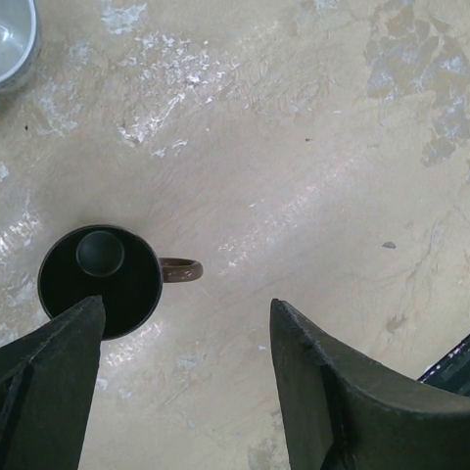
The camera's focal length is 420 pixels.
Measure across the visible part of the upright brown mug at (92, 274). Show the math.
Actual size ≈ 6.6 cm
Opposite edges: (46, 254), (157, 304)
Apparent size = √((157 - 46)² + (304 - 254)²) = 122 px
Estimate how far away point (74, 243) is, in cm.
23.0
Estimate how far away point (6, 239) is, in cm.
29.5
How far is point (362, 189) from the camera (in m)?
0.362
